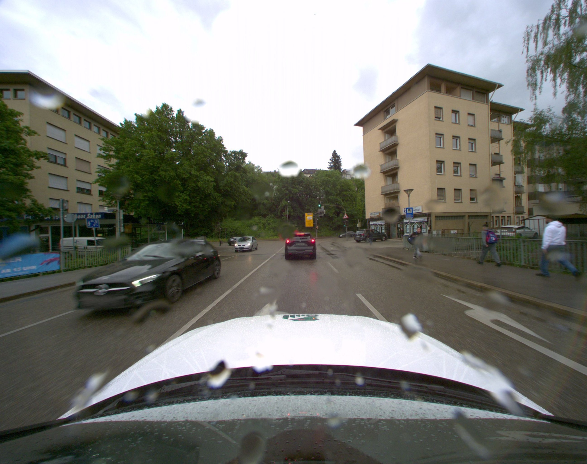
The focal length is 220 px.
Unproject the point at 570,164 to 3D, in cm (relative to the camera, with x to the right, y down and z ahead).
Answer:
(2128, -512, 1713)

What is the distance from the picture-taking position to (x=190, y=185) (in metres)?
21.2

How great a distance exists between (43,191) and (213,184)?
61.4ft

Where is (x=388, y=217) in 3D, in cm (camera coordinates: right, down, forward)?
(1192, -176, 2876)

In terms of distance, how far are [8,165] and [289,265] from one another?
1818cm

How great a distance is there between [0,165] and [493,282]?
2401 centimetres

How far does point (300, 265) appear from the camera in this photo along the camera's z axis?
395 inches

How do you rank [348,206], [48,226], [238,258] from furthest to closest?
[348,206], [48,226], [238,258]

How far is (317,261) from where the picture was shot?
11.8m

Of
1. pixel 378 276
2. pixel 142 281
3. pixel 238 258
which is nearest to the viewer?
pixel 142 281

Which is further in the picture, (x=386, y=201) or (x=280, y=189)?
(x=280, y=189)

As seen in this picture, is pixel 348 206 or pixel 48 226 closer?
pixel 48 226

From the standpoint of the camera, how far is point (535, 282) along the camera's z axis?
5.61 meters

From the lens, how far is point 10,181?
12.5 meters

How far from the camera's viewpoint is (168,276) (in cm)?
510

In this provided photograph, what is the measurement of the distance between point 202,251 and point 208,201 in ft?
59.0

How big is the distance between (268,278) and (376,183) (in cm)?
2746

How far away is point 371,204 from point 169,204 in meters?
26.2

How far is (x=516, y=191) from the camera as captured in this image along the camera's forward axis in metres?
31.1

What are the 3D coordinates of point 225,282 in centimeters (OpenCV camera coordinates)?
(-226, 162, 693)

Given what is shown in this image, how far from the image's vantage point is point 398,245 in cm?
2044

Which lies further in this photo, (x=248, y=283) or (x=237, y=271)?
(x=237, y=271)

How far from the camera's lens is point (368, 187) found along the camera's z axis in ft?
106
